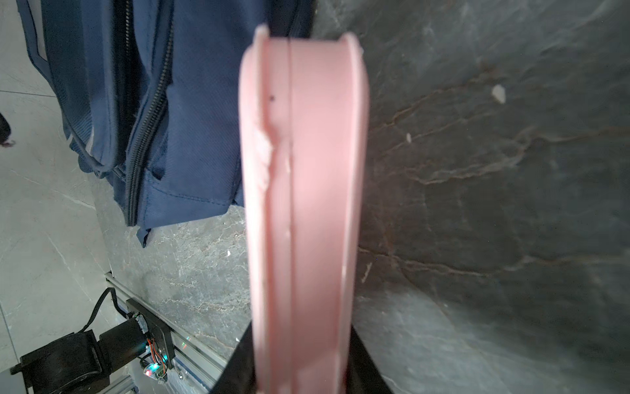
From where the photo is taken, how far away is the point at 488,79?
0.266ft

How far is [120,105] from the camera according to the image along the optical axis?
5.35 inches

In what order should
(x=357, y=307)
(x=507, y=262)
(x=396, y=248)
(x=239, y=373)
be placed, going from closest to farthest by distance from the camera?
(x=239, y=373), (x=507, y=262), (x=396, y=248), (x=357, y=307)

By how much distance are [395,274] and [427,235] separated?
2.7 cm

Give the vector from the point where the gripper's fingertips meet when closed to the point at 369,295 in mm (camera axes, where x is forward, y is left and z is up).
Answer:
(32, -39, -3)

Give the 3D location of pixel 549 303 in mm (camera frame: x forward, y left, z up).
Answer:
(82, -92, -37)

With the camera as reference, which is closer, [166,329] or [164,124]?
[164,124]

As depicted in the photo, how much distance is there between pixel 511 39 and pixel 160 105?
14.5 cm

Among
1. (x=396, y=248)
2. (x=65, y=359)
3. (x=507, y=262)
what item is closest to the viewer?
(x=507, y=262)

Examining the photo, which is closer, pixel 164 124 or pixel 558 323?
pixel 558 323

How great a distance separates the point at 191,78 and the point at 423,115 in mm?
99

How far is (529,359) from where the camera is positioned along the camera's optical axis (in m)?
0.089

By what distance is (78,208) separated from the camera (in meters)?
0.568

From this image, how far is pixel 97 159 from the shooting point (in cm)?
17.9

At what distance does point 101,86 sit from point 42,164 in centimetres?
61.7

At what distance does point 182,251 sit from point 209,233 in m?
0.073

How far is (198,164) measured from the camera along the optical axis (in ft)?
0.380

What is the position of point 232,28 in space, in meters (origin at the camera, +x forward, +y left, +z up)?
(0.090, 0.029, 0.064)

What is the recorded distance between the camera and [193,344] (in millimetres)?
302

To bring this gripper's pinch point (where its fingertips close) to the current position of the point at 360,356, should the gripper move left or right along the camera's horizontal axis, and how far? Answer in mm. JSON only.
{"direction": "right", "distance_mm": 20}

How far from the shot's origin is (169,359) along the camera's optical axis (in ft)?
1.156

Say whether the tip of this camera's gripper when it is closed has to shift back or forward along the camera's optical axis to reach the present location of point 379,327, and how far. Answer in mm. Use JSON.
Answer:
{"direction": "forward", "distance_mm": 32}

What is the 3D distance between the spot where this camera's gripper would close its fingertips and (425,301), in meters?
0.063

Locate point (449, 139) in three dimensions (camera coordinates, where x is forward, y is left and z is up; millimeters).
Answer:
(91, -61, 22)

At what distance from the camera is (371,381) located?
6.4 centimetres

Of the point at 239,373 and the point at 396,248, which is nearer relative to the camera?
the point at 239,373

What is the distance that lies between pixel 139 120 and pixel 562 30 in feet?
0.569
